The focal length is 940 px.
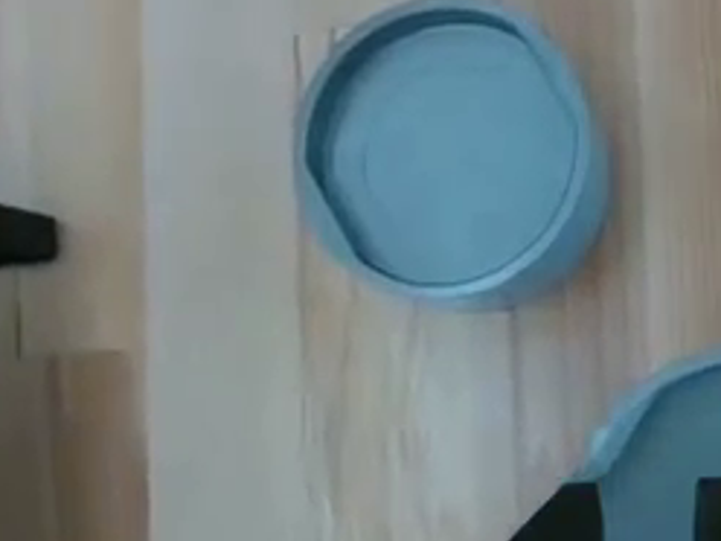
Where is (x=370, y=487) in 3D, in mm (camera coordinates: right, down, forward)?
(3, 54, 234)

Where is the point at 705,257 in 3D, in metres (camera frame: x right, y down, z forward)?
(0.080, -0.004, 0.209)

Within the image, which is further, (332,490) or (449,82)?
(332,490)

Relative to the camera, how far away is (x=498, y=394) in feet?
0.74

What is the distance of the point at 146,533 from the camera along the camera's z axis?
0.26m

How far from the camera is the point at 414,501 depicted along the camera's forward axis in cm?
22.9

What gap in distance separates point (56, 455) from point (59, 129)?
89mm

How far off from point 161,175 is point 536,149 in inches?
4.57

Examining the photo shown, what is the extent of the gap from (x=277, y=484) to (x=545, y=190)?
0.349 ft

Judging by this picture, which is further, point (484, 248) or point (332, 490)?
point (332, 490)

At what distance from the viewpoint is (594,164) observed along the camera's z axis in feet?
0.63

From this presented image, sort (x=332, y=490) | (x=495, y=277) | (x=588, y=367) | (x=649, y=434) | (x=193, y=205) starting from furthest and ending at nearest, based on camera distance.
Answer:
(x=193, y=205)
(x=332, y=490)
(x=588, y=367)
(x=495, y=277)
(x=649, y=434)

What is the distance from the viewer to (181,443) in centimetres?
25.6

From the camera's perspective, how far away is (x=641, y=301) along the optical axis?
0.703ft

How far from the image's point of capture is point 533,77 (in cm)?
19.3

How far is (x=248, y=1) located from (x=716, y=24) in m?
0.12

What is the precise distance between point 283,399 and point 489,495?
5.9cm

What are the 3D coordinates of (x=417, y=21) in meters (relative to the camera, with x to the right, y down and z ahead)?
(0.013, -0.051, 0.202)

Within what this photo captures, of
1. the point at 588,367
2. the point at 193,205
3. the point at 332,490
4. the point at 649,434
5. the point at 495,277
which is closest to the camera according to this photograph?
the point at 649,434

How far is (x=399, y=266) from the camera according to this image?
198 mm

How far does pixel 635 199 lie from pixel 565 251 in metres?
0.03

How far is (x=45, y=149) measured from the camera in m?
0.28

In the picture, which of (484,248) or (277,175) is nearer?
(484,248)
